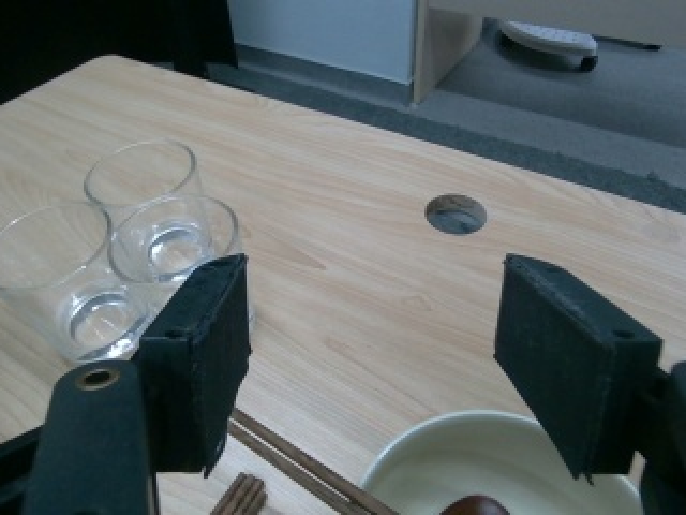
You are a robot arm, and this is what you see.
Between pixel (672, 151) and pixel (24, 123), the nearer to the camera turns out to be pixel (24, 123).
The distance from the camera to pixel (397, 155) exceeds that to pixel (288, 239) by 71 mm.
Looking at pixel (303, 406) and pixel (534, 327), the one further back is pixel (303, 406).
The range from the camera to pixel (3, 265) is 266 mm.
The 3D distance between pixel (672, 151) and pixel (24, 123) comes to 1583 mm.
